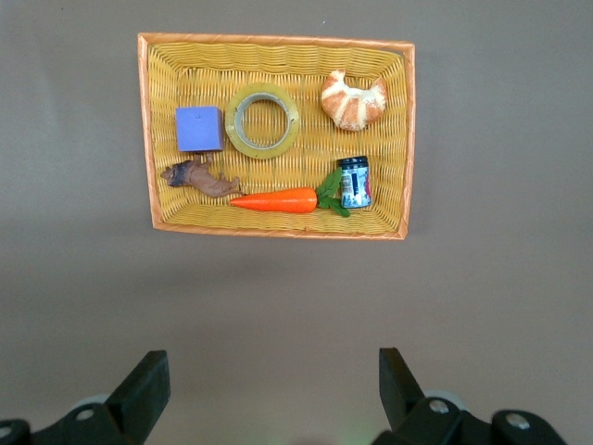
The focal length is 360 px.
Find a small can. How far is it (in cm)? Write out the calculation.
Position in the image: (355, 184)
Opposite edges: (352, 158), (357, 206)
Size in the image = √((357 − 352)² + (206 − 158)²) = 48 px
Physical size ≈ 7.6 cm
Distance from the camera = focal length × physical size / size in the image = 360 × 7.6 / 48 = 57.0 cm
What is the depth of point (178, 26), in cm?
55.8
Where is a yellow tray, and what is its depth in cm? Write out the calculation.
Position in the image: (188, 69)
Opposite edges: (144, 133), (413, 140)
Size in the image = √((413 − 144)² + (140 − 133)²) = 269 px
Physical size ≈ 39.4 cm
Distance from the camera = focal length × physical size / size in the image = 360 × 39.4 / 269 = 52.7 cm
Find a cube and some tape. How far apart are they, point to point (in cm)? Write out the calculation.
Cube: pixel (198, 122), depth ≈ 52.2 cm
Tape: pixel (256, 92), depth ≈ 52.9 cm
Gap in the image plane ≈ 9.5 cm
Depth gap = 52.9 − 52.2 = 0.7 cm
Total distance = √(gap in the image plane² + depth gap²) = √(9.5² + 0.7²) = 9.5 cm
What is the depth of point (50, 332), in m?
0.652
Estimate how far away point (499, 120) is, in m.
0.580
